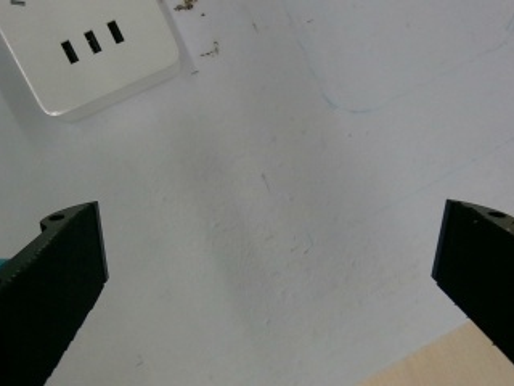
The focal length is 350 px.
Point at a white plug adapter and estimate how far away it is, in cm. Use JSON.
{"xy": [92, 47], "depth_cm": 19.7}
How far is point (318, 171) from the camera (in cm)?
25.4
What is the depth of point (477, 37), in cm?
26.1
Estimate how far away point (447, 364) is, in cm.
28.9
